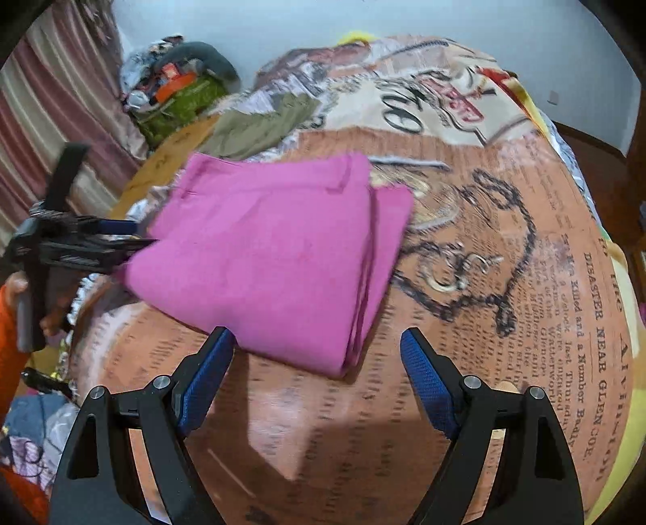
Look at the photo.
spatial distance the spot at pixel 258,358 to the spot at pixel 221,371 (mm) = 26
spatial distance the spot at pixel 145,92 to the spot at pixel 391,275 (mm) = 2134
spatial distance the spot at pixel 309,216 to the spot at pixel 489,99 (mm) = 369
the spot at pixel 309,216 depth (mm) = 158
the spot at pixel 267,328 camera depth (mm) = 117
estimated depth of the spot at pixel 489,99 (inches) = 9.8
